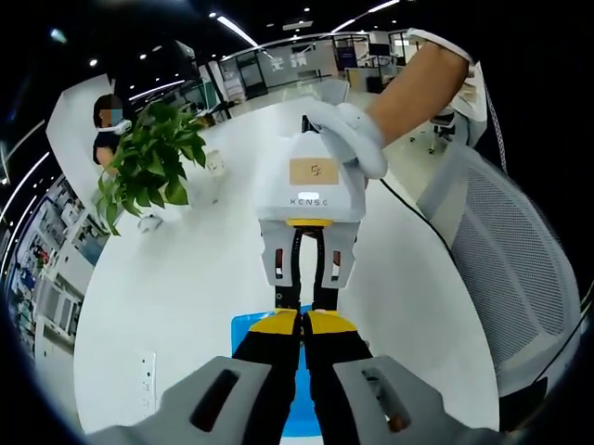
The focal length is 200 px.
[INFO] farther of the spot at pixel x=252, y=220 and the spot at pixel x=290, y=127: the spot at pixel x=290, y=127
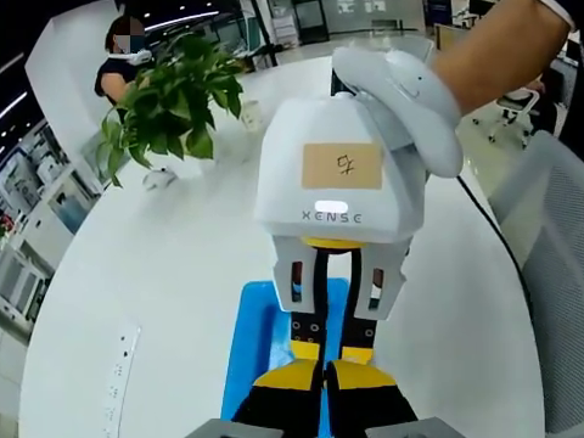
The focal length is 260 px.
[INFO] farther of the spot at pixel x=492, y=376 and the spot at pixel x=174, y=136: the spot at pixel x=174, y=136
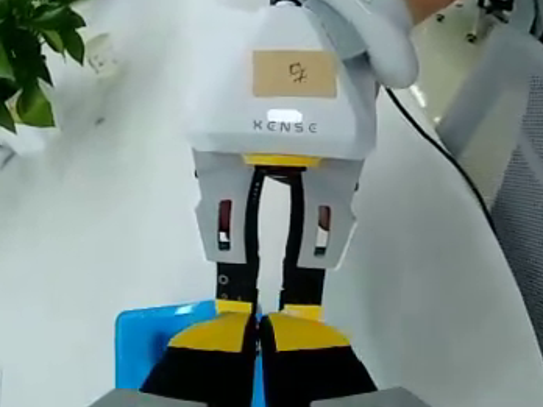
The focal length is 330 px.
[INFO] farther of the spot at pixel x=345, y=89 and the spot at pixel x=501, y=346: the spot at pixel x=501, y=346
